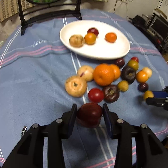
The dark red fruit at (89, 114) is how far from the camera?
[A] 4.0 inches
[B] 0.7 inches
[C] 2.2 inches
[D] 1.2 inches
A
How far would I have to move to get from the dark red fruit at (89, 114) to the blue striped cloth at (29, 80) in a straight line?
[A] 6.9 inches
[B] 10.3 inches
A
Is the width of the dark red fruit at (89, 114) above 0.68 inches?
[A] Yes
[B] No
A
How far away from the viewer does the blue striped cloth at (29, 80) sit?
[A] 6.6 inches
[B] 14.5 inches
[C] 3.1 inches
A
